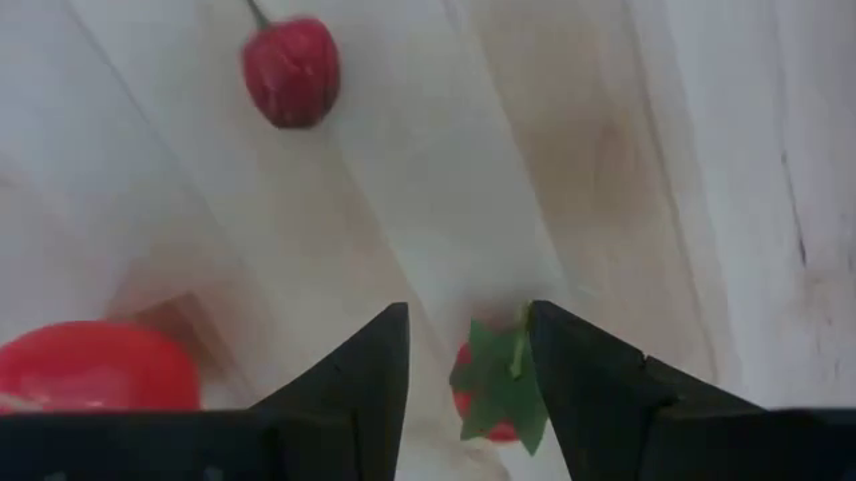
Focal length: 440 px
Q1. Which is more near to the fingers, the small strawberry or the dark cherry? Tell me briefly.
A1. Nearer: the small strawberry

